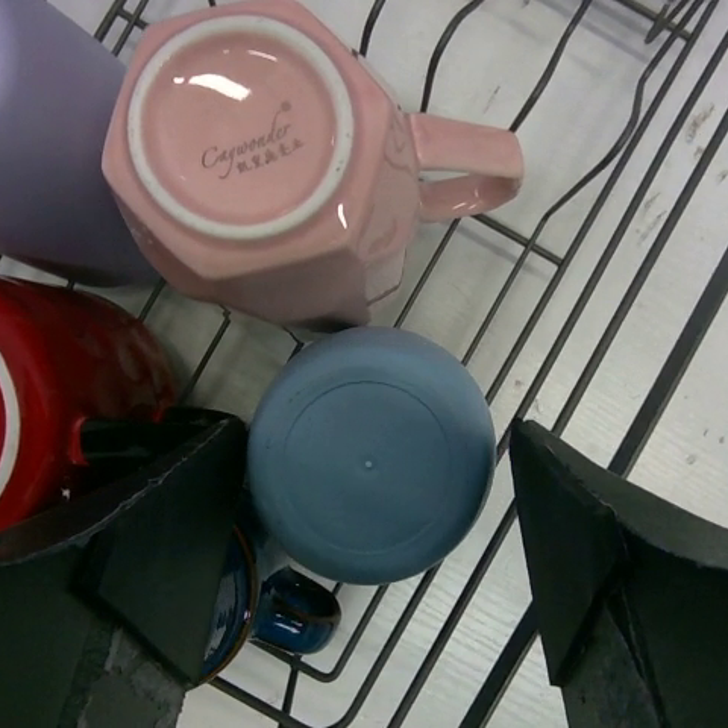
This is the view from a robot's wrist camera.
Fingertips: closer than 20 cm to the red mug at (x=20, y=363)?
yes

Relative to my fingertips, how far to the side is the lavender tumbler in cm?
7.8 cm to the left to line up with the lavender tumbler.

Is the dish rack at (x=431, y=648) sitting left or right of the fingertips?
The dish rack? right.

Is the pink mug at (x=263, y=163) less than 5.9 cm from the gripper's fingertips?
no

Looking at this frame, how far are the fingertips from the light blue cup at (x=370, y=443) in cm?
Approximately 2.0 cm.

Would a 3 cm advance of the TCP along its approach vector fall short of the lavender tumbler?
yes

